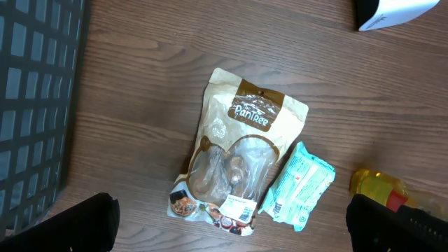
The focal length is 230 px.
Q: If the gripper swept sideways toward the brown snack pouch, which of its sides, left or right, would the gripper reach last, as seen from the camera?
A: Right.
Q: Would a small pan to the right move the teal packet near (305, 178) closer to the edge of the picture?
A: No.
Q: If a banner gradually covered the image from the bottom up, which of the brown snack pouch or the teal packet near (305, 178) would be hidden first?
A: The teal packet.
